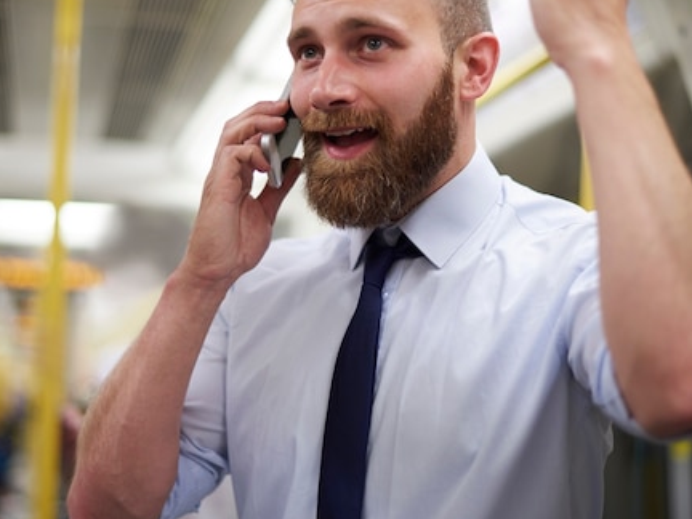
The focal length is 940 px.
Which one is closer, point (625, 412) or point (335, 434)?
point (625, 412)

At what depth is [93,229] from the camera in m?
6.04

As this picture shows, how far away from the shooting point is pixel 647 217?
0.90 m

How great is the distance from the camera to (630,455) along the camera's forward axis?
328 centimetres

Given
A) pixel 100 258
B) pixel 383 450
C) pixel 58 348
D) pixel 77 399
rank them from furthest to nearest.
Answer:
pixel 100 258 → pixel 77 399 → pixel 58 348 → pixel 383 450

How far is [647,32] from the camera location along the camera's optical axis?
282 centimetres

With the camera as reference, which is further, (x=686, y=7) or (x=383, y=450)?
(x=686, y=7)

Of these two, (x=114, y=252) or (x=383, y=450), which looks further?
(x=114, y=252)

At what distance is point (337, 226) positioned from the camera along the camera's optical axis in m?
1.33

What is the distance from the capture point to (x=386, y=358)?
1384 millimetres

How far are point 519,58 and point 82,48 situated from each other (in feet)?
10.8

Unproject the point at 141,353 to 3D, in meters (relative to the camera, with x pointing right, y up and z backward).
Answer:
(-0.29, -0.13, -1.34)

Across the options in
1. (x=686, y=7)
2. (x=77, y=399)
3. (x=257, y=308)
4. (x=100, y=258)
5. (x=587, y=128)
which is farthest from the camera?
(x=100, y=258)

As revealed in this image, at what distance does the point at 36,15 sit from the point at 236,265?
3800 millimetres

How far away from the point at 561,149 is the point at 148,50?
10.0ft

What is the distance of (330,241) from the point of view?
1.62 metres

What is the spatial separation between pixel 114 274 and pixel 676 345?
194 inches

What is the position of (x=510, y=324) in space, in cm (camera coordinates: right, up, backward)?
(22, -9, -128)

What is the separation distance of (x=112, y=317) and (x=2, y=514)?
10.0 m

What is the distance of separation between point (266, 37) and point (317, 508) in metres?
3.56

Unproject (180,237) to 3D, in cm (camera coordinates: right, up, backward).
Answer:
(-103, 13, -581)

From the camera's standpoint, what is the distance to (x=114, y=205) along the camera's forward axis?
6.06m

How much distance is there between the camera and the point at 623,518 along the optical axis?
3.26 meters
